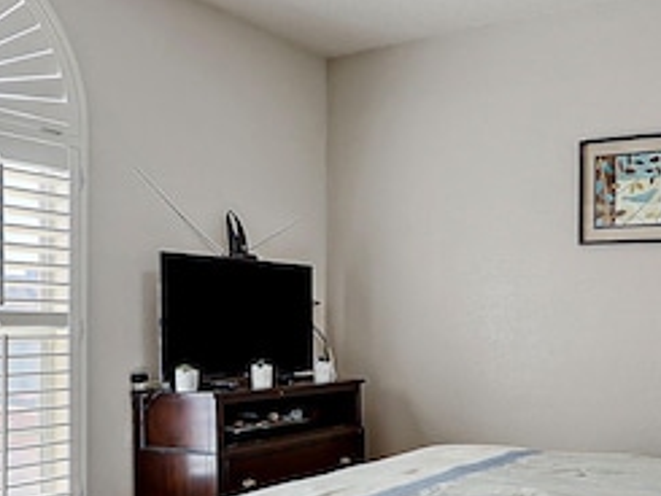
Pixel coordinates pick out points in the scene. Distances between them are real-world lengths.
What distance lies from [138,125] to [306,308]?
1.07 meters

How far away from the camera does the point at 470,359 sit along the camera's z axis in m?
3.93

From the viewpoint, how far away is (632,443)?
3.39m

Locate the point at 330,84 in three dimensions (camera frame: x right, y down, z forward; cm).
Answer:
(3, -85, 459)

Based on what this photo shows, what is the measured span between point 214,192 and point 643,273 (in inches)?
75.6

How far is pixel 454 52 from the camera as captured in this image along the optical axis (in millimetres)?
4111

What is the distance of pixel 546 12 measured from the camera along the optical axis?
3.79m

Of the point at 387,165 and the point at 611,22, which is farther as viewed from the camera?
the point at 387,165

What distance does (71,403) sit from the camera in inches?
126

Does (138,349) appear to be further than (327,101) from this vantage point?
No

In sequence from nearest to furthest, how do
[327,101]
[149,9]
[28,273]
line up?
[28,273] < [149,9] < [327,101]

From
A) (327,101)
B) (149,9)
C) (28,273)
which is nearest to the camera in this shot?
(28,273)

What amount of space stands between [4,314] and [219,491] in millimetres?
967

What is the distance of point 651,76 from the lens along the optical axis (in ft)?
11.4

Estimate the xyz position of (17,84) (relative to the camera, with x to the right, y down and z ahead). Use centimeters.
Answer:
(-105, -54, 317)

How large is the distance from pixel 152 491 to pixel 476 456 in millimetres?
1408

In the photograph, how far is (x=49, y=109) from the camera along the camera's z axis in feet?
10.7

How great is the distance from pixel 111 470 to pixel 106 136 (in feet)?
4.25

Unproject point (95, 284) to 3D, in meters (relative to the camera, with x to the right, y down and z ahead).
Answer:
(-0.87, 0.15, 3.37)

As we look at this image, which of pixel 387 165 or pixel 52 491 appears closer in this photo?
pixel 52 491

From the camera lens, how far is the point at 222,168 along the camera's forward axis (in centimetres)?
394

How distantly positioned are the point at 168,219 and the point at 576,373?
187 centimetres

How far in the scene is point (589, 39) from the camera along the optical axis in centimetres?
368
